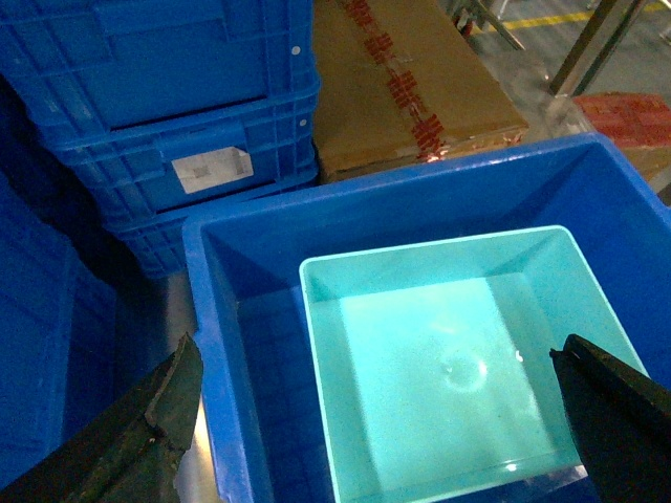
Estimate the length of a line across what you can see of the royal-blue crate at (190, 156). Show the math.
Physical size ≈ 28.5 cm
Edge pixels: (85, 184), (312, 124)
Size in the image = sqrt((312 - 85)^2 + (184 - 124)^2) = 235 px
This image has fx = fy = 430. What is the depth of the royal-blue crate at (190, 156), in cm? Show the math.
Depth = focal length * physical size / size in the image = 430 * 28.5 / 235 = 52.1 cm
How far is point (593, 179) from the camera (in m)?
0.495
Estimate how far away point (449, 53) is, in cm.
81.6
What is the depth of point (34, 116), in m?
0.415
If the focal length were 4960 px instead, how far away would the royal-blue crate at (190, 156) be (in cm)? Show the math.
Depth = focal length * physical size / size in the image = 4960 * 28.5 / 235 = 601.5 cm
